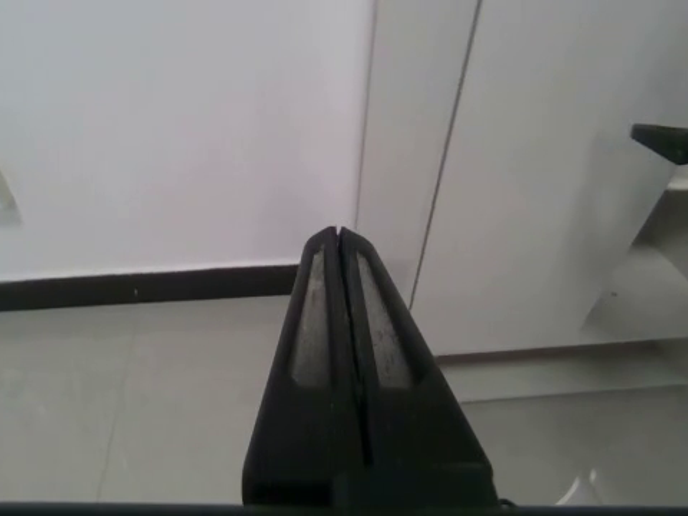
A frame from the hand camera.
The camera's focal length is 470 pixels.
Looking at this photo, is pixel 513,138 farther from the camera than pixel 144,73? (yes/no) No.
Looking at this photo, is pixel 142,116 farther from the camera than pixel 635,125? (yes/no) Yes.
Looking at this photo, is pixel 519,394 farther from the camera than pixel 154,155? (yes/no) Yes.
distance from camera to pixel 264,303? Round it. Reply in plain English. The depth is 0.67 m.
